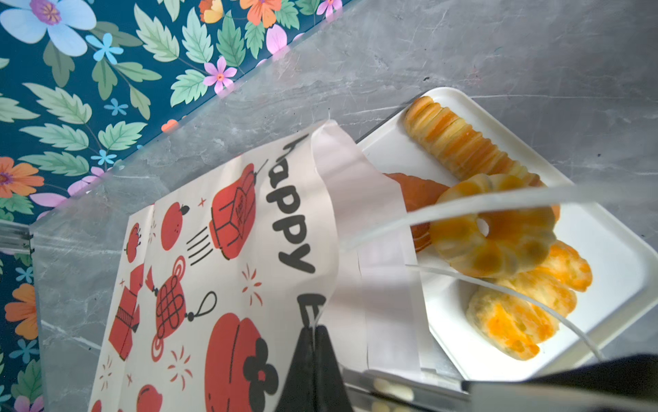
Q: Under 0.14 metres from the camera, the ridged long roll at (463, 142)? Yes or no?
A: No
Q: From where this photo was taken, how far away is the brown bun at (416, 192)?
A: Roughly 0.252 metres
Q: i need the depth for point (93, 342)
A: Roughly 0.328 metres
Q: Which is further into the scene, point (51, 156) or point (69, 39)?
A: Point (51, 156)
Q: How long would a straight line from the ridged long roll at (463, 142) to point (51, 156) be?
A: Roughly 0.618 metres
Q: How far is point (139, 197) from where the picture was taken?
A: Roughly 0.386 metres
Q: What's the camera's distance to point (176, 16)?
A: Roughly 0.335 metres
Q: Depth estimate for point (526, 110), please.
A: Roughly 0.304 metres
